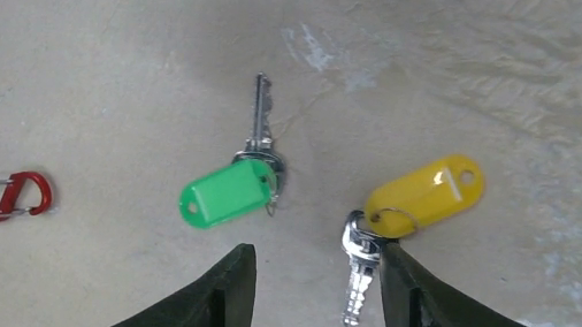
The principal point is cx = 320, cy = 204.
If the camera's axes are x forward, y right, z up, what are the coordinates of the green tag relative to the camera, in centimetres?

(20.0, -3.7, 0.6)

